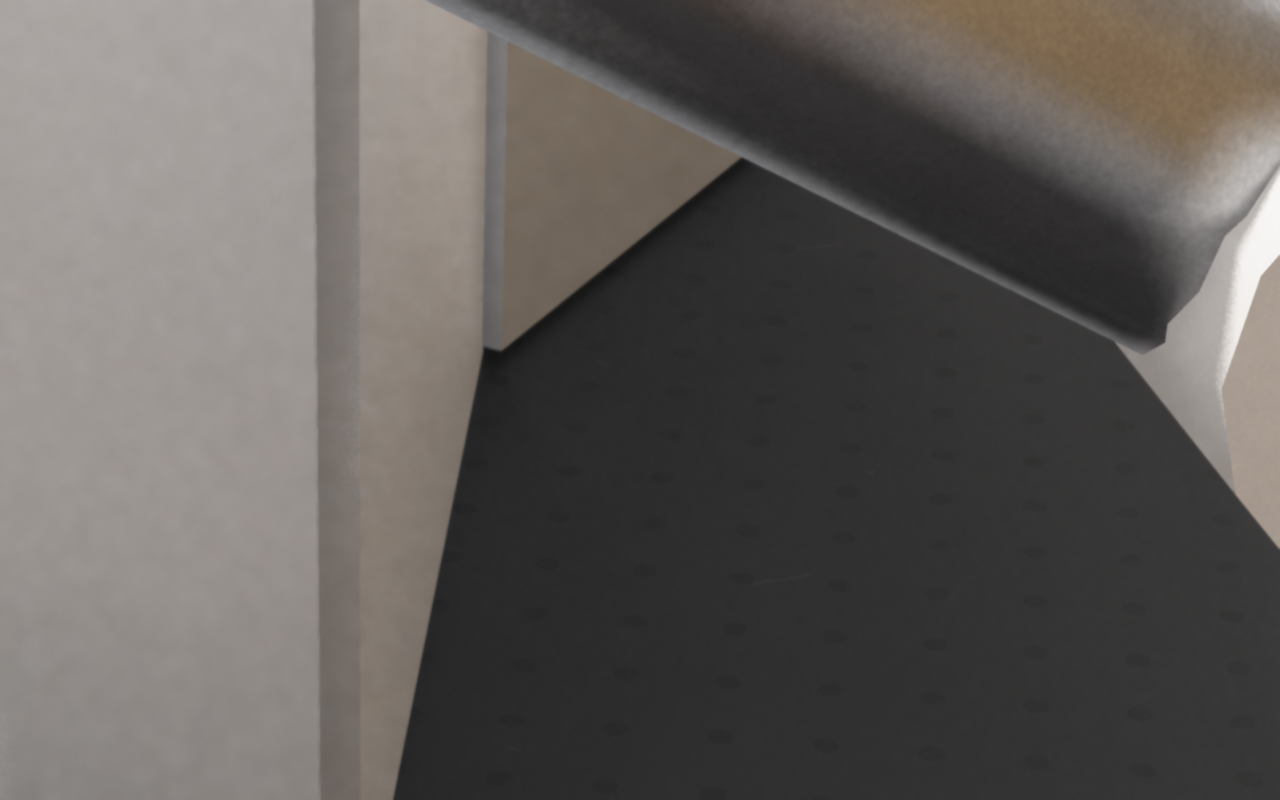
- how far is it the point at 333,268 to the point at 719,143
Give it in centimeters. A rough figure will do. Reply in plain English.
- The estimated distance from the point at 719,143 to the point at 333,268 is 17 centimeters.
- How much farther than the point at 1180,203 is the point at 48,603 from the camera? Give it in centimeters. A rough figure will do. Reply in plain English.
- The distance from the camera to the point at 48,603 exceeds that to the point at 1180,203 by 19 centimeters.
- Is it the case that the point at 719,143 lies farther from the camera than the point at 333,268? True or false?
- False
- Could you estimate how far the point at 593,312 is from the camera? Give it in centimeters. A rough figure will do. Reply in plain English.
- The point at 593,312 sits 99 centimeters from the camera.
